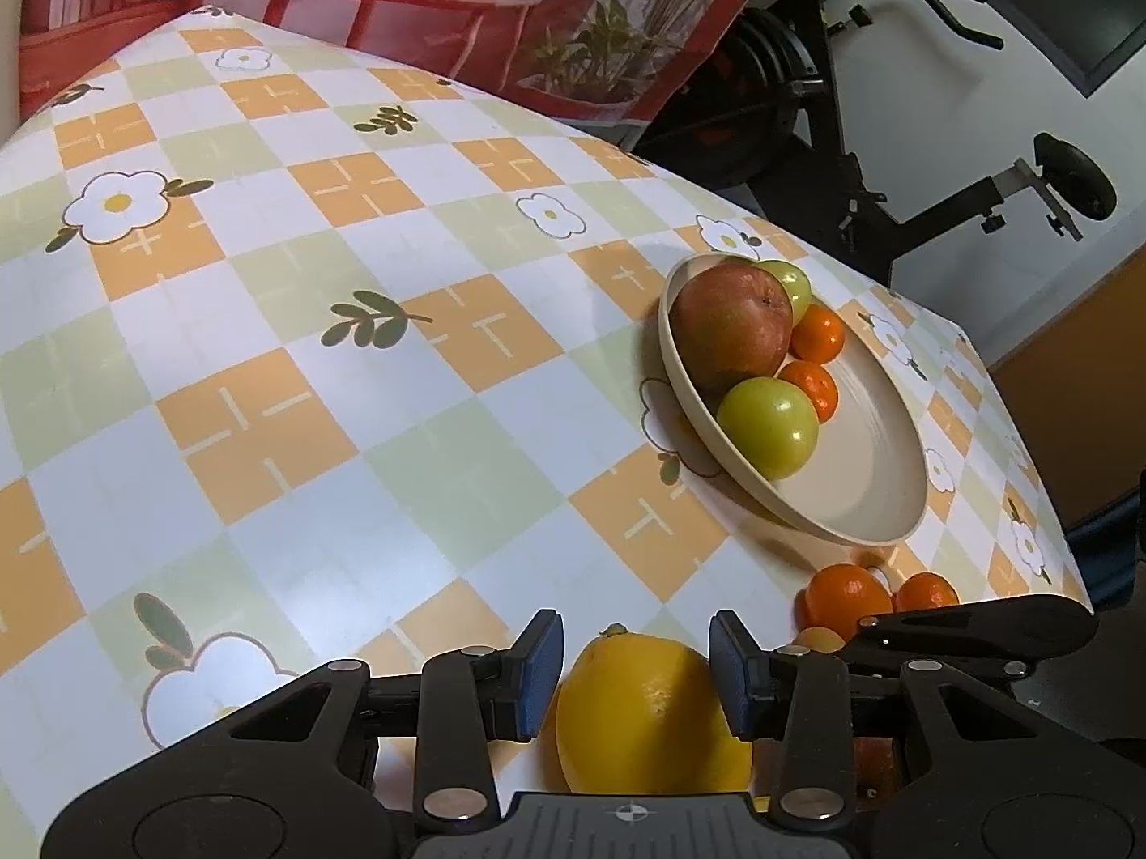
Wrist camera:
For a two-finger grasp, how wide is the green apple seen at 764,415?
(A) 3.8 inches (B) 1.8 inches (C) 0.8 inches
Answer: B
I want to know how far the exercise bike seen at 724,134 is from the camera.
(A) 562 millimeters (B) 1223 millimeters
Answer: B
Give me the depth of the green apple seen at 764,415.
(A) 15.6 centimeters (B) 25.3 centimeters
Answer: B
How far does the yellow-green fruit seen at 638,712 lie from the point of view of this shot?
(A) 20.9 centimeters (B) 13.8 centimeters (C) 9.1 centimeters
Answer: B
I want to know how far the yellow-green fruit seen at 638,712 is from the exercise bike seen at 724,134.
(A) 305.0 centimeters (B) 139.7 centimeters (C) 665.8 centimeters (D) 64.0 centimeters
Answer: B
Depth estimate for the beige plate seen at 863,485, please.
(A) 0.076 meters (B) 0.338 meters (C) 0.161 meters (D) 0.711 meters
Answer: B
